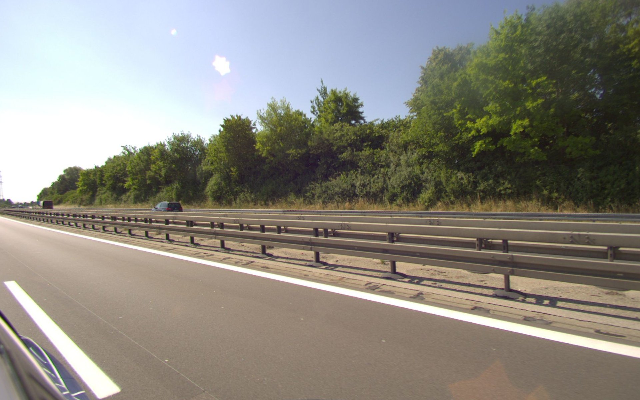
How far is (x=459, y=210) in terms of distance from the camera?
22.0m

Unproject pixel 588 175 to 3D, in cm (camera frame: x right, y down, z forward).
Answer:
(1527, -128, 1856)

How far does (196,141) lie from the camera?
53.8 m

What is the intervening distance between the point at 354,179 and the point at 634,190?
1793 cm

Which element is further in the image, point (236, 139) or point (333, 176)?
point (236, 139)

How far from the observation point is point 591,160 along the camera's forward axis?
19159 mm

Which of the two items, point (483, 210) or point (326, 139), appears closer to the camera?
point (483, 210)

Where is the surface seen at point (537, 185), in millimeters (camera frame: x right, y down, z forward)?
(13559, -821, 20265)

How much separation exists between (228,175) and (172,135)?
17359mm

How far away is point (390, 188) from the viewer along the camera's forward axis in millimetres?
26734

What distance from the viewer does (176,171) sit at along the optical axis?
5140 cm

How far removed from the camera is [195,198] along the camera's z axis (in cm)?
4834

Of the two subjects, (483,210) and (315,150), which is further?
(315,150)

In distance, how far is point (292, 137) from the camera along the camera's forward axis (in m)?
36.0

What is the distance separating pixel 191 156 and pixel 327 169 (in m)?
28.2

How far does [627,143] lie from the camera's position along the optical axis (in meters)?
18.7

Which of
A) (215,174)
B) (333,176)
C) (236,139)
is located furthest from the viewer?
(215,174)

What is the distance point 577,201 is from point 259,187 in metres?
29.5

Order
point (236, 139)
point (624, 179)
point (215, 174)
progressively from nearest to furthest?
point (624, 179) < point (236, 139) < point (215, 174)

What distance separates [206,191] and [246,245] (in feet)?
118

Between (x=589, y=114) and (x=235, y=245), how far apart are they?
23.0m

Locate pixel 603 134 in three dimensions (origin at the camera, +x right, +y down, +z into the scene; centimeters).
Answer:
(1755, -380, 2025)

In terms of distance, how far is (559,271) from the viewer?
448 cm
